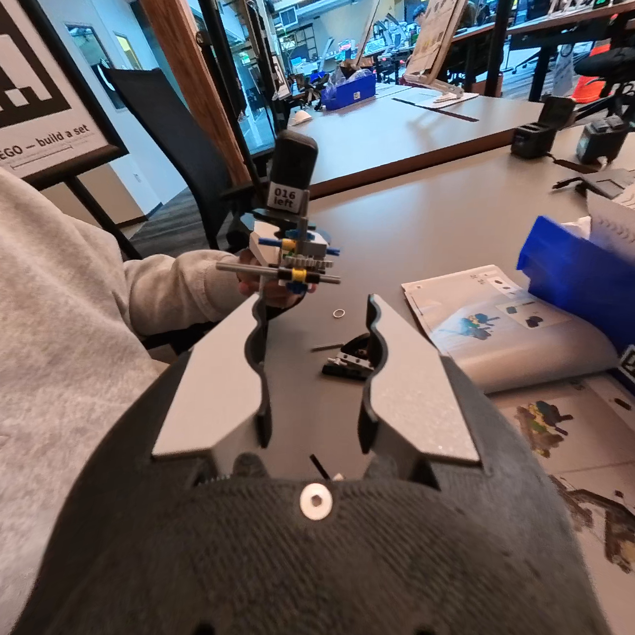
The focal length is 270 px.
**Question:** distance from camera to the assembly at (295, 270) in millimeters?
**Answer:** Looks like 152mm.

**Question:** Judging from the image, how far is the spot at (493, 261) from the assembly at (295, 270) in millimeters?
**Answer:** Roughly 344mm.

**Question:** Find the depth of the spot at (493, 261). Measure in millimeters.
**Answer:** 372mm.

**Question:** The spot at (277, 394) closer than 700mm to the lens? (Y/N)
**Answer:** Y.

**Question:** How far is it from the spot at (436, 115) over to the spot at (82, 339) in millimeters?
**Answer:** Just about 1182mm.

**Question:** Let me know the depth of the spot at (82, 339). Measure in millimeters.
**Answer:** Somewhere near 239mm.

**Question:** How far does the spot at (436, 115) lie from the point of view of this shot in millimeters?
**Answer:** The camera is 932mm from the spot at (436, 115).

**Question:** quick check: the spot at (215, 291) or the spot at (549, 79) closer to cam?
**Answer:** The spot at (215, 291) is closer.

